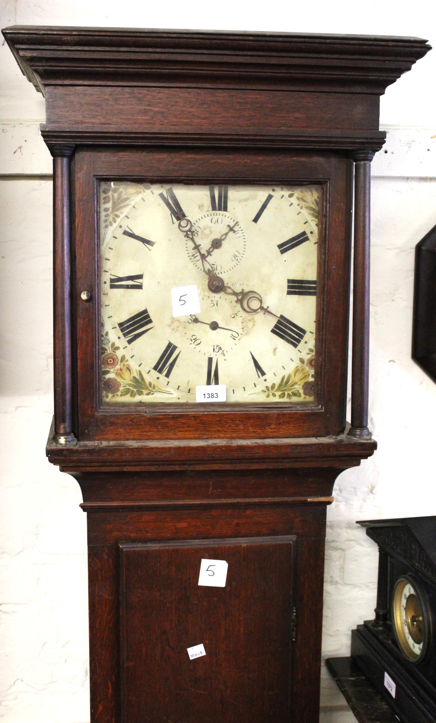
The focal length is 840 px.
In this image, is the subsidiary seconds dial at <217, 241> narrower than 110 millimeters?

Yes

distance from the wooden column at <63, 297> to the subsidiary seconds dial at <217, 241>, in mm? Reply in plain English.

About 216 millimeters.

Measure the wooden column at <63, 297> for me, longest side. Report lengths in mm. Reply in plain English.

I make the wooden column at <63, 297> about 387 millimeters.

